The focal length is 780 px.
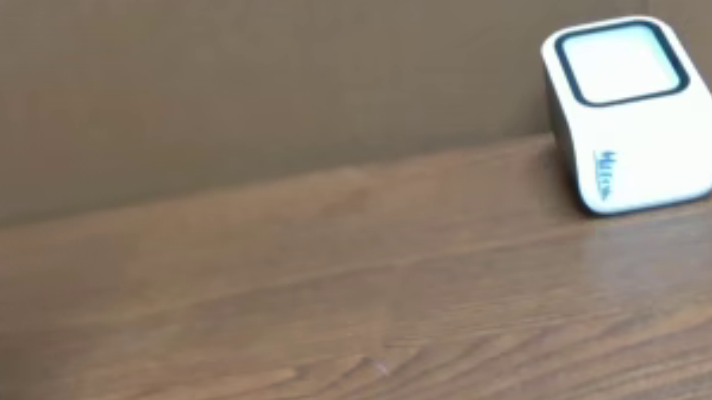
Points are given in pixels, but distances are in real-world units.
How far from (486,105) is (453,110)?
0.027 meters

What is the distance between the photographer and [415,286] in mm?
454

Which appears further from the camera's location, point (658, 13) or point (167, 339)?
point (658, 13)

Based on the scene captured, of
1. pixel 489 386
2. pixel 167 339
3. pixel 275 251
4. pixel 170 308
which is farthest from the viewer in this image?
pixel 275 251

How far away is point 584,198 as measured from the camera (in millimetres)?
472

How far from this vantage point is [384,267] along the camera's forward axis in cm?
48.2

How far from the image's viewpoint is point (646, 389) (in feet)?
1.098

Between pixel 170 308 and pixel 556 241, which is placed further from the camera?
pixel 170 308

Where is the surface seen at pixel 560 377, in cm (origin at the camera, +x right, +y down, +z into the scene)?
(9.7, 8.4, 35.5)

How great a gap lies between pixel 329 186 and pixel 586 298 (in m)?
0.256

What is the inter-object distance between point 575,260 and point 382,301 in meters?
0.115

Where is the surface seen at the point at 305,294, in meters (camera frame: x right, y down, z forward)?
(-0.029, 0.058, 0.473)

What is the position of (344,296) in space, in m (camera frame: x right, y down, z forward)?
(-0.006, 0.058, 0.461)

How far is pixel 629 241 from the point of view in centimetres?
44.5

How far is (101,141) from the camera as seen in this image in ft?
2.188

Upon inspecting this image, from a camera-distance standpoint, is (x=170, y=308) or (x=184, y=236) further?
(x=184, y=236)

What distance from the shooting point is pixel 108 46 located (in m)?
0.631

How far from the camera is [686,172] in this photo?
461mm

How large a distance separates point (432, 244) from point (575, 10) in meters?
0.224

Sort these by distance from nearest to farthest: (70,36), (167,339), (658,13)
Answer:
(167,339)
(658,13)
(70,36)

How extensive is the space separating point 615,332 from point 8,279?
434 mm

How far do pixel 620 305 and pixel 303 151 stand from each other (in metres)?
0.331

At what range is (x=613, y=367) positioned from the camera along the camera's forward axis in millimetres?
353
